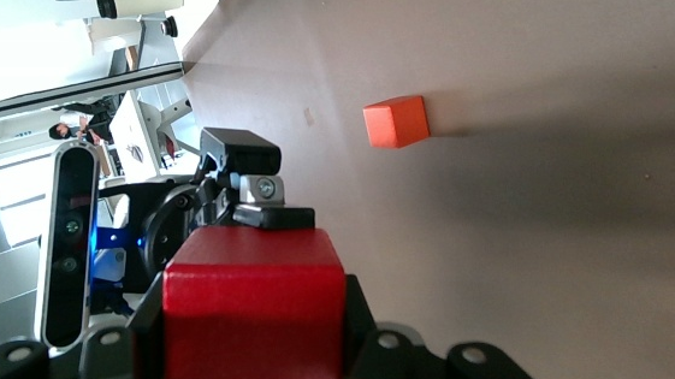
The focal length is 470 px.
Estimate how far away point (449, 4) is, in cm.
46.2
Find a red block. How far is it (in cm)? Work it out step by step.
Location: (254, 298)
Endpoints: (165, 321), (342, 321)
Apparent span = 342 - 165 = 177 px
Physical span ≈ 5.1 cm
Depth = focal length × physical span / apparent span = 470 × 5.1 / 177 = 13.5 cm
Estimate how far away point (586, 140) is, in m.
0.376
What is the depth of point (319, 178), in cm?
81.1
